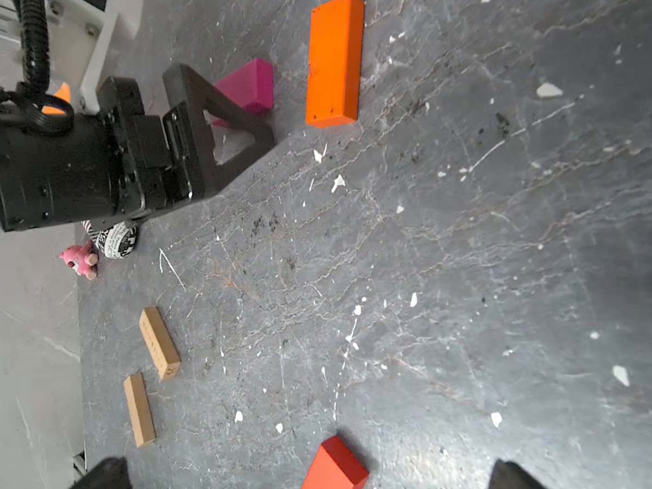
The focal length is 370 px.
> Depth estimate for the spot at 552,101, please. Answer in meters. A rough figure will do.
Approximately 0.15 m.
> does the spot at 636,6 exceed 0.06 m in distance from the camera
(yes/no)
Yes.
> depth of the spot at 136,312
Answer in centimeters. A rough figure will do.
Approximately 45 cm.
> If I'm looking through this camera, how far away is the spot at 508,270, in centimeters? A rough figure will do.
Approximately 16 cm.
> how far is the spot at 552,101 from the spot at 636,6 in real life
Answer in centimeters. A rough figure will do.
Approximately 3 cm.
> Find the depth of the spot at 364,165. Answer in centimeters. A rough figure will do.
Approximately 22 cm.
